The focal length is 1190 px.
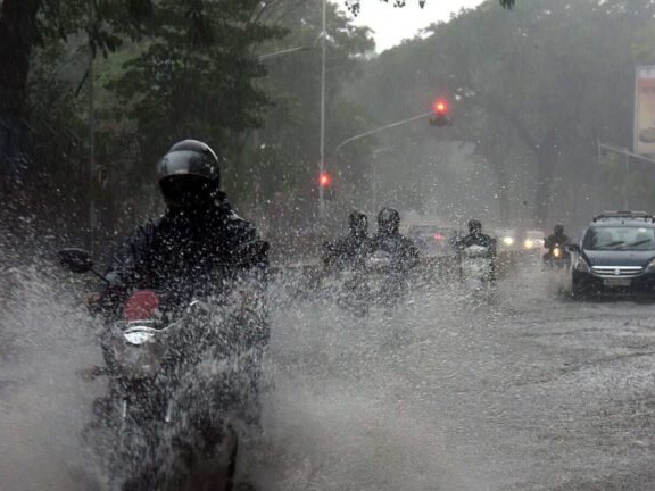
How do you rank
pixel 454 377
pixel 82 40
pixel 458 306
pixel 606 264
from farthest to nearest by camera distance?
pixel 82 40 → pixel 606 264 → pixel 458 306 → pixel 454 377

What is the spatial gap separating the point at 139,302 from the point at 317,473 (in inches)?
60.3

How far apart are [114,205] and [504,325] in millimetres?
12892

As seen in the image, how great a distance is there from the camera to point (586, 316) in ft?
56.6

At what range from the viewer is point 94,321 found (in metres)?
5.60

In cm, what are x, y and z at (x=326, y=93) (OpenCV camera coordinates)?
(-3, -718, 5631)

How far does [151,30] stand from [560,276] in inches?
394

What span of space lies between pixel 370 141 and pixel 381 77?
13375 mm

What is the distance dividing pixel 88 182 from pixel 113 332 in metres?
20.7

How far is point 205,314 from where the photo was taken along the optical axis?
16.7 ft

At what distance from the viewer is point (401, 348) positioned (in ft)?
39.6

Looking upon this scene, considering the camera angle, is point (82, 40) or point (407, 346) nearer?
point (407, 346)

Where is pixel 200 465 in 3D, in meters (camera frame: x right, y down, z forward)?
(-0.54, 0.93, 5.04)

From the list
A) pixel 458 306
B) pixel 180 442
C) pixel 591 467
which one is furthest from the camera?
pixel 458 306

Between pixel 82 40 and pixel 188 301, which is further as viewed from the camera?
pixel 82 40

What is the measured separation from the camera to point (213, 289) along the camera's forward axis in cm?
518

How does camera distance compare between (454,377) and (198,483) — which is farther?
(454,377)

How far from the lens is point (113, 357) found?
16.0 ft

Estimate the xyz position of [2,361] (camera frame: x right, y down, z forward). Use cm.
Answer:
(-300, 108, 1104)

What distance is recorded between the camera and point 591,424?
297 inches

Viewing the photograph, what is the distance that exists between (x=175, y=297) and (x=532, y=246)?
1887 inches

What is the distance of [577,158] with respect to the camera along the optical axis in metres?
74.4

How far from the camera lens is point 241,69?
86.6 feet
